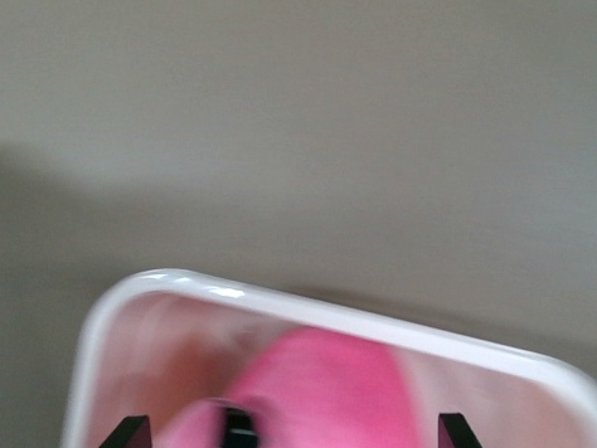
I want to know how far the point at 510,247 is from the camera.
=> around 38.4 cm
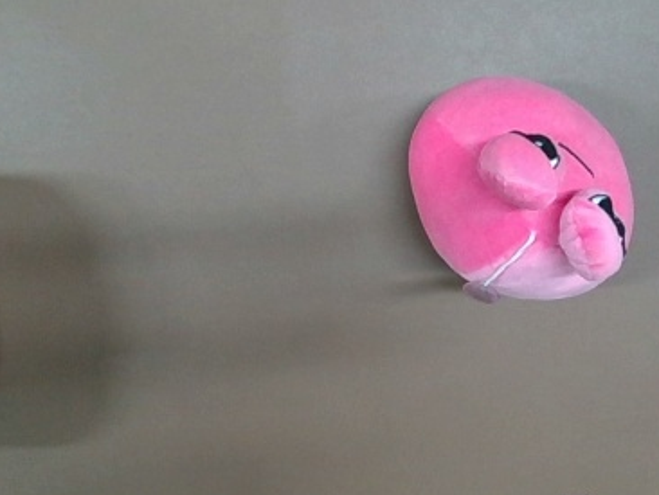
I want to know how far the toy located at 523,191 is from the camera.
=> around 40.3 cm
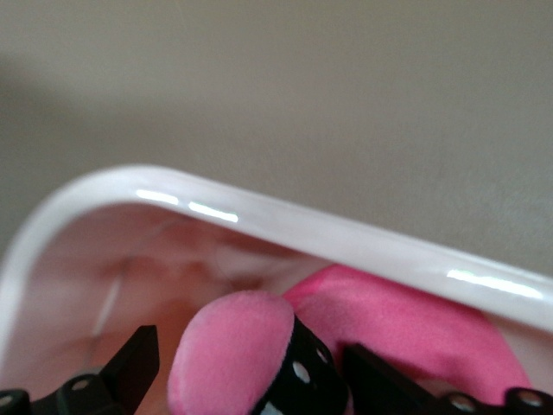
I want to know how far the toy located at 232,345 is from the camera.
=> around 12.1 cm
